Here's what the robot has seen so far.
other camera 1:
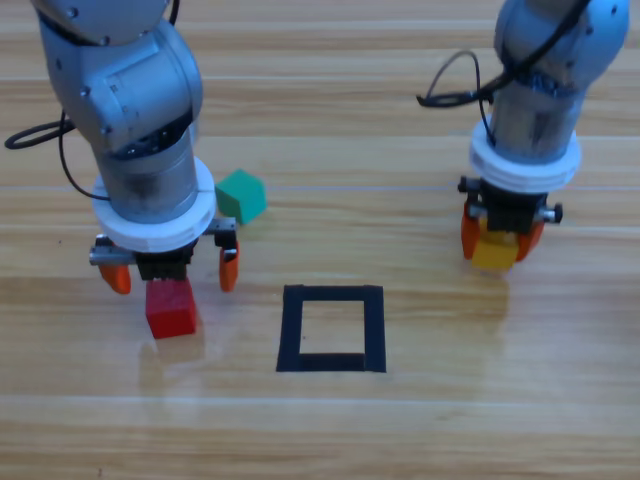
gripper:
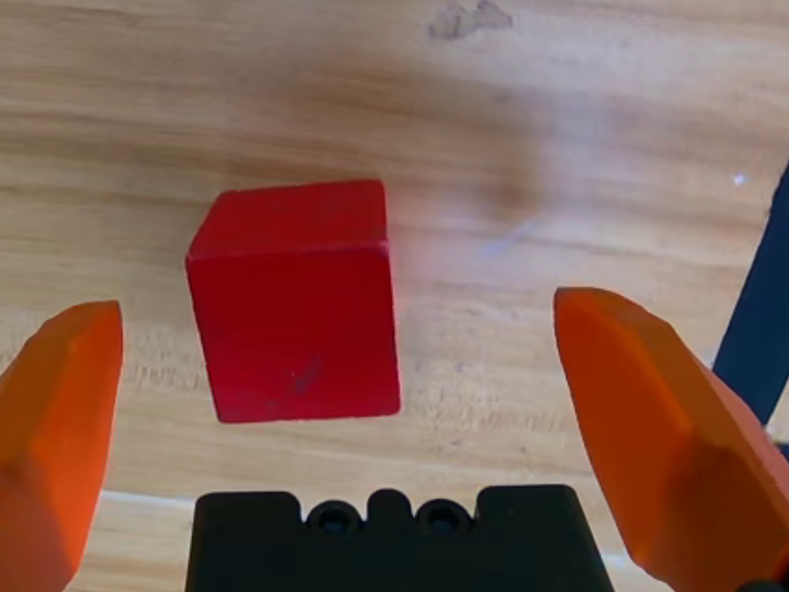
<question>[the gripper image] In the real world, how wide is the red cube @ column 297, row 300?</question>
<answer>Roughly 0.040 metres.</answer>
